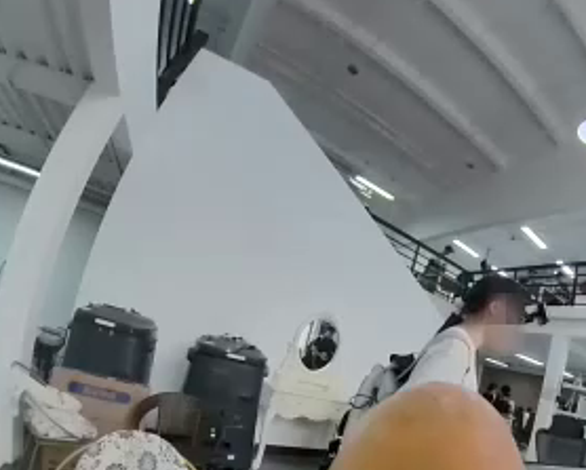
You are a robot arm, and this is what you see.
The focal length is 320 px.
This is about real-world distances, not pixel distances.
- point [428, 121] ↔ point [452, 57] distance: 4.3 feet.
- point [532, 79] distance from lens: 13.3 feet.
- camera depth of point [327, 283]: 11.3 feet.
- distance from camera to point [576, 110]: 12.7 feet.
- lens-to-point [135, 384] distance: 6.4 feet.
